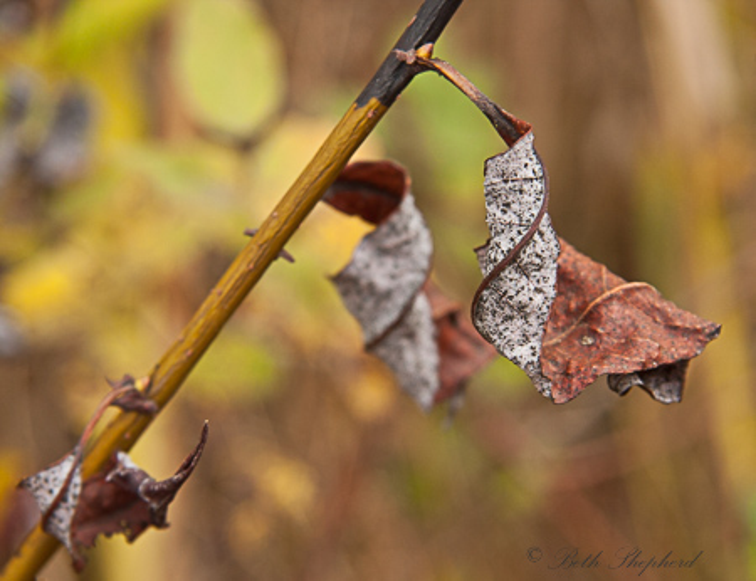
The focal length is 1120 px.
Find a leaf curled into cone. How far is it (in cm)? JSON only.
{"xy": [516, 259], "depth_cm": 16.2}
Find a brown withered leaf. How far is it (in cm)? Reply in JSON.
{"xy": [400, 286], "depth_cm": 19.7}
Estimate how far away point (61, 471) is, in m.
0.181
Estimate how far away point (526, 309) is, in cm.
16.2
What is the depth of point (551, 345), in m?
0.171
